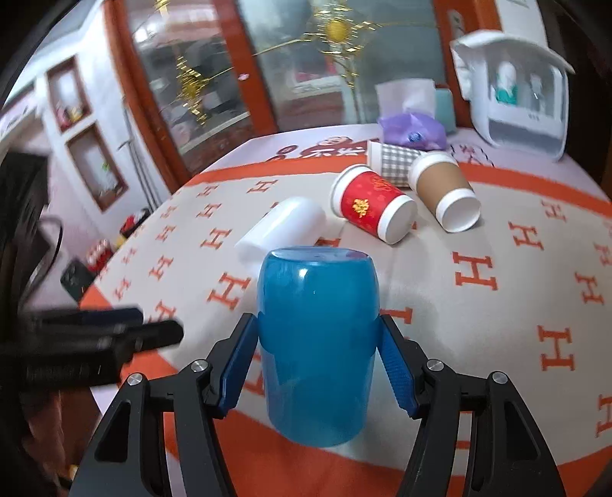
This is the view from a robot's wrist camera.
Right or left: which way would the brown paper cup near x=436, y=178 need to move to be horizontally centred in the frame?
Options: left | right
left
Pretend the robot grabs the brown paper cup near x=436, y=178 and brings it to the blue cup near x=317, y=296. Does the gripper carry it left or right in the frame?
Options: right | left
left
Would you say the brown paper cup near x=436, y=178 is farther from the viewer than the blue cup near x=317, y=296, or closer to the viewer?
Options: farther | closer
farther
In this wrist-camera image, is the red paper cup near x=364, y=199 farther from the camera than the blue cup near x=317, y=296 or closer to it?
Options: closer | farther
farther
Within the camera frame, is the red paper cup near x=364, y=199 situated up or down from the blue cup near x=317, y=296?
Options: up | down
up
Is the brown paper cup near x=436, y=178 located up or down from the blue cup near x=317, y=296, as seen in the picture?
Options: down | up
up
